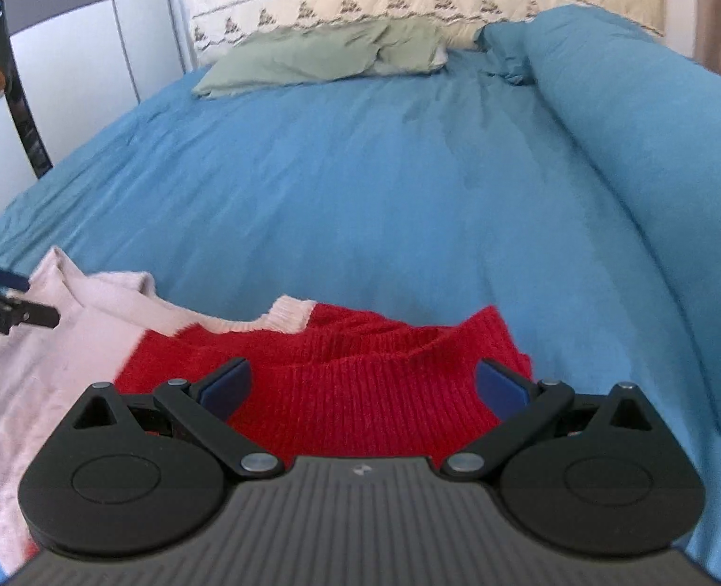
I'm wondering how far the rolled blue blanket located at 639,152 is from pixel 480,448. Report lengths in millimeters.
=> 382 millimeters.
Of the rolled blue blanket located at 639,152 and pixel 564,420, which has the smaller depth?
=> Pixel 564,420.
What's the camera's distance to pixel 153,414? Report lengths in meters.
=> 0.077 meters.
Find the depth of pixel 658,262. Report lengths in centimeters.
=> 22.6 centimeters.
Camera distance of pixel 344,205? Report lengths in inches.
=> 14.1 inches.
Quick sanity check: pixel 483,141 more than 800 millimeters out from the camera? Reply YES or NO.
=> NO.
